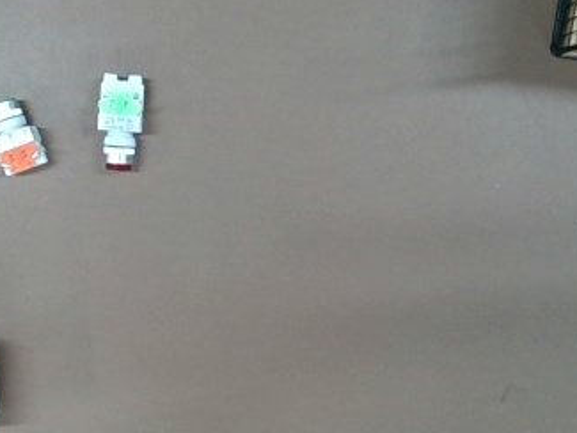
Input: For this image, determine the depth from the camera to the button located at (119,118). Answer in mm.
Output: 582mm
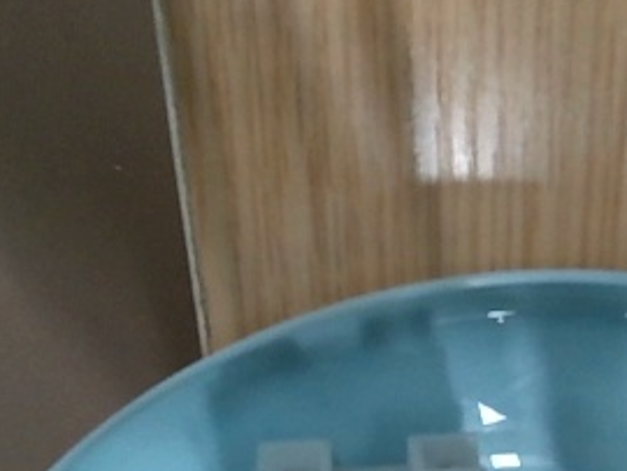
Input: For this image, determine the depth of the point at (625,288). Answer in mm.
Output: 121mm
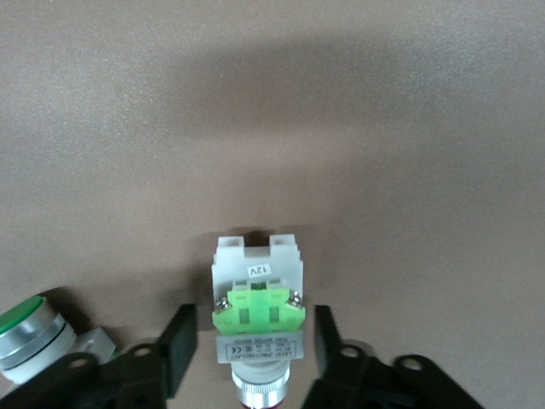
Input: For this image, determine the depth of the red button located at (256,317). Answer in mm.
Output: 133mm
